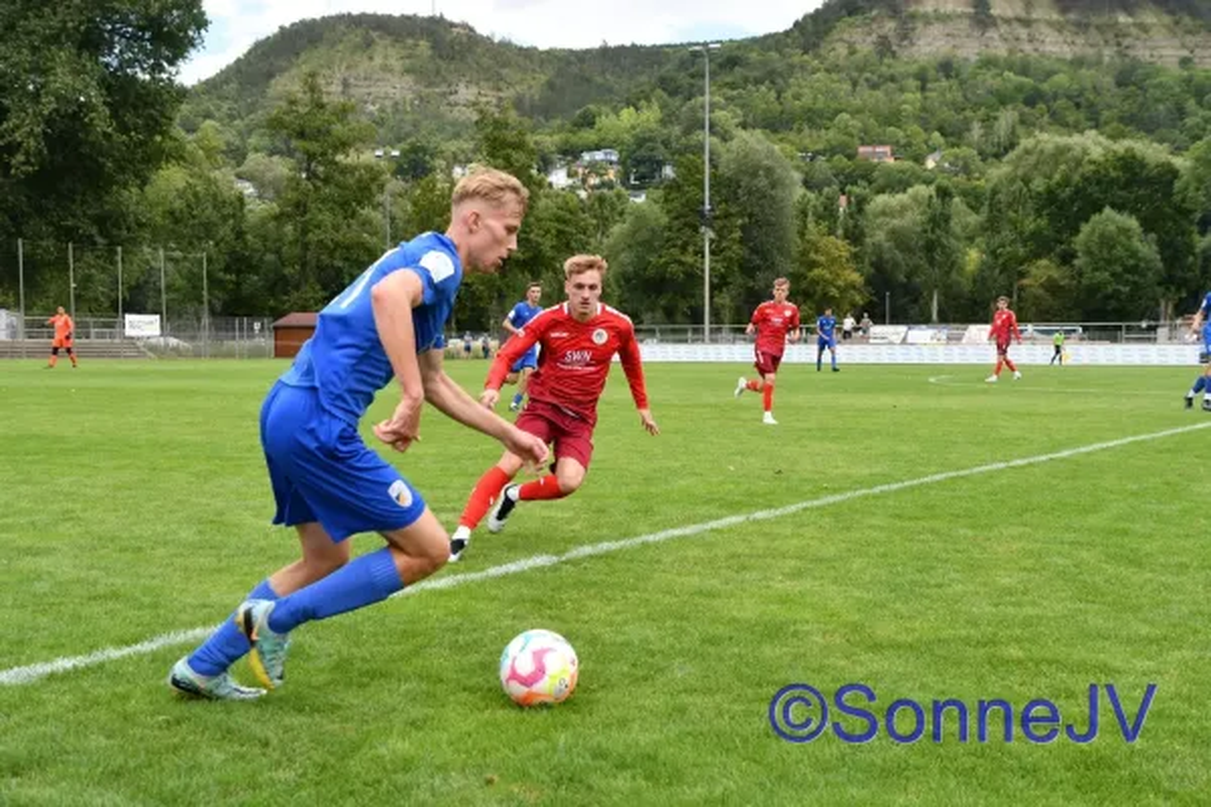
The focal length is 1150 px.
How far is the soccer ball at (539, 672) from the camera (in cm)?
427.0
